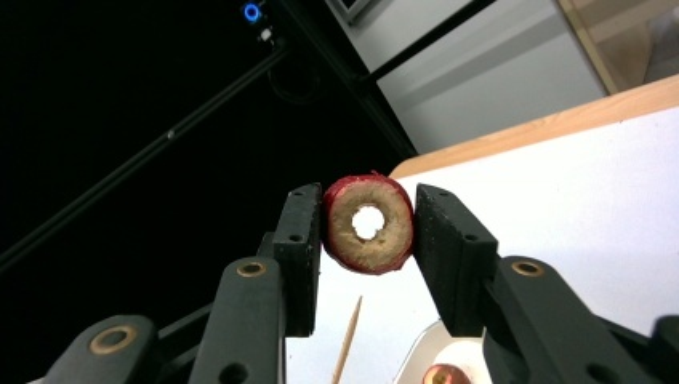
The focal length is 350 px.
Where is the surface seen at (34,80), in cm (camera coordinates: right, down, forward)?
(-97.5, -36.0, 110.8)

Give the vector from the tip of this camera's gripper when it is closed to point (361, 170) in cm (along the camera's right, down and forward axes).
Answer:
(10.9, -12.3, 166.6)

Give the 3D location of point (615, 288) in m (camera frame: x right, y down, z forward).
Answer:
(0.167, 0.058, 0.208)

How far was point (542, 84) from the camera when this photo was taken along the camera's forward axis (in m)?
1.436

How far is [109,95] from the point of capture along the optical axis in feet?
3.989

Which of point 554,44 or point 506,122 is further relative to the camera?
point 506,122

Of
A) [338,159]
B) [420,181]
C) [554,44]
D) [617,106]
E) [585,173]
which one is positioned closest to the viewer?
[585,173]

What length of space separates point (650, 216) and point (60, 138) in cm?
145.0

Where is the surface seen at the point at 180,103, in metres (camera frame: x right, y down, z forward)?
(-0.612, -0.348, 1.342)

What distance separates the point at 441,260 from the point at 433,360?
0.205m

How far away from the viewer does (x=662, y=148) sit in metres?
0.265

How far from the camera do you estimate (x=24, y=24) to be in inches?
43.55

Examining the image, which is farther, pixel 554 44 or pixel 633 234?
pixel 554 44

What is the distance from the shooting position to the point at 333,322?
0.388 m

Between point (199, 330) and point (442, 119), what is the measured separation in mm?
1921

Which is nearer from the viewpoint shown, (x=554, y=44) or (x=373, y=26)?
(x=554, y=44)

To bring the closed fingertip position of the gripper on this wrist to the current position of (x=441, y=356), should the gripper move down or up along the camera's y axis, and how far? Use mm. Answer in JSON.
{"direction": "down", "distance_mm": 111}

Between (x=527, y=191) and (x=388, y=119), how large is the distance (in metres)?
1.417

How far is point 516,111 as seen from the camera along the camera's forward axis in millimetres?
1572

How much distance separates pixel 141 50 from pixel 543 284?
1.542m

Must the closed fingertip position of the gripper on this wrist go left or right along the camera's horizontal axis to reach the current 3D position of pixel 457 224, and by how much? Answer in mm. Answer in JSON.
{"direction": "right", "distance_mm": 17}

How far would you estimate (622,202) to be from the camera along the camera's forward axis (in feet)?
0.828

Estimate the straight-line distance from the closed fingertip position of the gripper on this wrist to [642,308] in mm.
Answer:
185

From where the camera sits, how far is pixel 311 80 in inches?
65.38

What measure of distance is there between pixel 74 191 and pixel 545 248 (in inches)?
53.10

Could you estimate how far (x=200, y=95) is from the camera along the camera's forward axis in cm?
138.7

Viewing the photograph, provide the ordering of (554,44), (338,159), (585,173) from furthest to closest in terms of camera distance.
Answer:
1. (338,159)
2. (554,44)
3. (585,173)
